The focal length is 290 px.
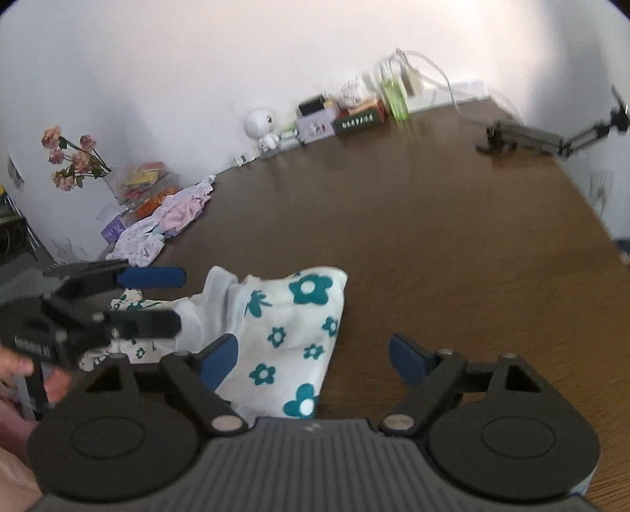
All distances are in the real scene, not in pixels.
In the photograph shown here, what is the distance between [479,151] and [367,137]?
25.4 centimetres

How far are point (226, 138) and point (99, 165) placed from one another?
587 millimetres

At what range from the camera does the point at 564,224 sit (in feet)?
0.61

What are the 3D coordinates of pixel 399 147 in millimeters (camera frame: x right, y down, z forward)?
(133, -193, 431)

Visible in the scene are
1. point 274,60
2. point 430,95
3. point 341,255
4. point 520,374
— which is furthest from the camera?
point 274,60

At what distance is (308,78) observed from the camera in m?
0.62

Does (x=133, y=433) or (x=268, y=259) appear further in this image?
(x=268, y=259)

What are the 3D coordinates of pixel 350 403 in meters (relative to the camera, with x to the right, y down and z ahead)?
(0.022, 0.088, 0.175)

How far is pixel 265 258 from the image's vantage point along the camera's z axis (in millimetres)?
353

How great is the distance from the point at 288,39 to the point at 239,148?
1.215 feet

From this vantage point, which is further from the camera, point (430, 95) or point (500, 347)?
point (430, 95)

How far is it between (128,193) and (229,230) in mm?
702

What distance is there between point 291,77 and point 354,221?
537mm

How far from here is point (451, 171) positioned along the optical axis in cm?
31.8

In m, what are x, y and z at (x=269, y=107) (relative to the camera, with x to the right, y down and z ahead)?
(-0.129, -0.436, 0.708)

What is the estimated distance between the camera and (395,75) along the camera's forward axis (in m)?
0.52

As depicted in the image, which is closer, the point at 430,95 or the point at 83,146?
the point at 430,95

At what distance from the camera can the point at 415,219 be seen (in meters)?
0.28

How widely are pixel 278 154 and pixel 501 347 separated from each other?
0.69 meters

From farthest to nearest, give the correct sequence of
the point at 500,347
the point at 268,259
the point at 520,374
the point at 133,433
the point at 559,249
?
the point at 268,259
the point at 559,249
the point at 500,347
the point at 520,374
the point at 133,433

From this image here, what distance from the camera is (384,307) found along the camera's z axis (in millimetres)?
222

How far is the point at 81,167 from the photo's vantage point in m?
0.80

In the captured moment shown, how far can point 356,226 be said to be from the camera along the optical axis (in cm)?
31.9
